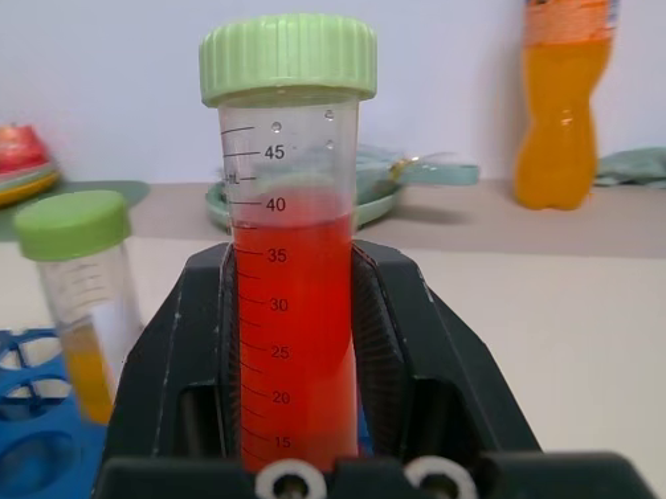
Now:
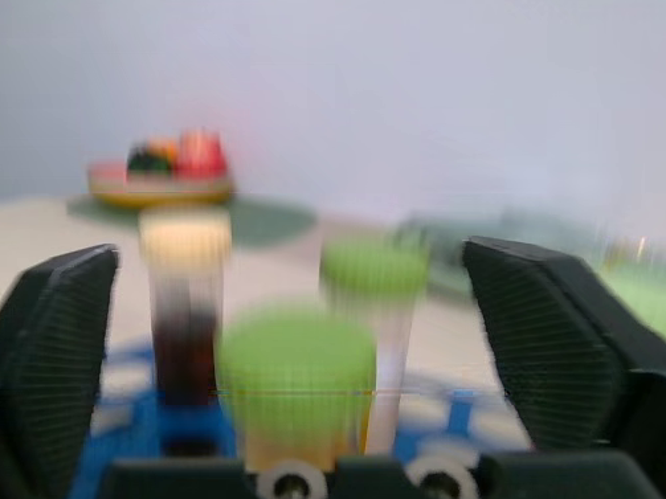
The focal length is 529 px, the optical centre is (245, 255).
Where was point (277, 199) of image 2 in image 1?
[106, 178]
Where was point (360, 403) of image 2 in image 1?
moved
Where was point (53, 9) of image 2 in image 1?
out of view
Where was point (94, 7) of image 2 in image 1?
out of view
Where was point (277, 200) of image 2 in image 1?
[106, 179]
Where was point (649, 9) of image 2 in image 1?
out of view
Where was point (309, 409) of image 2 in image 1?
moved
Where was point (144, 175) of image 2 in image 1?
out of view
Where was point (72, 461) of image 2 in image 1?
on the gripper
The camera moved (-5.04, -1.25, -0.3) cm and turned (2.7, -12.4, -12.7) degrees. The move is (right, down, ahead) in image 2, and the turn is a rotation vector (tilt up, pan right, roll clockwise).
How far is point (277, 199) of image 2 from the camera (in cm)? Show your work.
Same point in image 1: (106, 178)
Lens distortion: small
Corrected for the turn = (106, 178) rotated by (-2.7, 12.4, 12.7) degrees = (240, 190)
Shift in x = 240 - 277 = -37 px
Pixels from centre = 240 - 245 = -5 px
Depth = (focal length * move right - pixels from centre * move ahead) / shift = (529 * (-5.04) - (-5) * (-0.3)) / (-37) = (-2666.16 - 1.5) / (-37) = -2667.66 / (-37) = 72.1 cm
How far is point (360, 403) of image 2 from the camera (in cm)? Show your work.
Same point in image 1: it moved, so can't triangulate
Estimated depth ~ 10.1 cm
